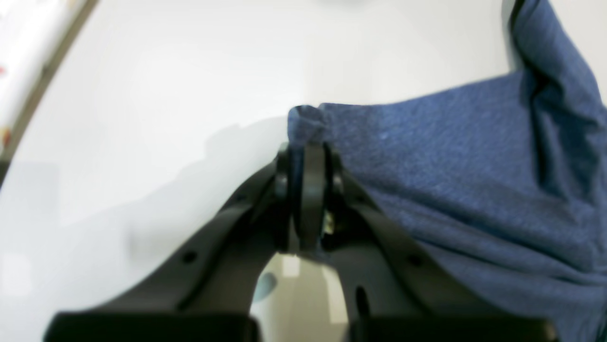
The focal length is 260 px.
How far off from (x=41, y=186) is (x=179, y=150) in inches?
2.24

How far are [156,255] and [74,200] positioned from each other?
0.043m

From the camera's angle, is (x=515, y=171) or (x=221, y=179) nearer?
(x=221, y=179)

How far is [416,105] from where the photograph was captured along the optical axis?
18.1 centimetres

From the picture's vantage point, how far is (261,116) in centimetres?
14.5

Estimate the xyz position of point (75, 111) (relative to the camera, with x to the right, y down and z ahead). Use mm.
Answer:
(-105, -28, 114)

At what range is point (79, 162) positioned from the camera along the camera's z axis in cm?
11.4

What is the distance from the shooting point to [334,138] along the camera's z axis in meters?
0.152

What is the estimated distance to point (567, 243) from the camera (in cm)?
18.8

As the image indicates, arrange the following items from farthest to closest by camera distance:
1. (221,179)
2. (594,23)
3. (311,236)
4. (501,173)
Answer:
(594,23) > (501,173) > (221,179) > (311,236)

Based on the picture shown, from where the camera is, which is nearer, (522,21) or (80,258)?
(80,258)

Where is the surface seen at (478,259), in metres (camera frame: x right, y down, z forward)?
(0.117, 0.058, 0.176)

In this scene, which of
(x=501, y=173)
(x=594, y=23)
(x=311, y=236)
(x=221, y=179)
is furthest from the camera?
(x=594, y=23)

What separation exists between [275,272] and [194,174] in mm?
70

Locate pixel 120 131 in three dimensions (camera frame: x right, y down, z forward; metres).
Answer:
(-0.089, -0.020, 0.120)

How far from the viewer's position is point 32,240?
10.7 cm

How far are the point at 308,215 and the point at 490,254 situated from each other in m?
0.151

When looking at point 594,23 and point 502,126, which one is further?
point 594,23

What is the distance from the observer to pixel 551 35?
206 millimetres

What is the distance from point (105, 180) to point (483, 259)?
0.229m

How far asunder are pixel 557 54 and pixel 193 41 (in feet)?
0.887

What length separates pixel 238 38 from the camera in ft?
0.464

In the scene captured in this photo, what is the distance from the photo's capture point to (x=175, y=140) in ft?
0.422
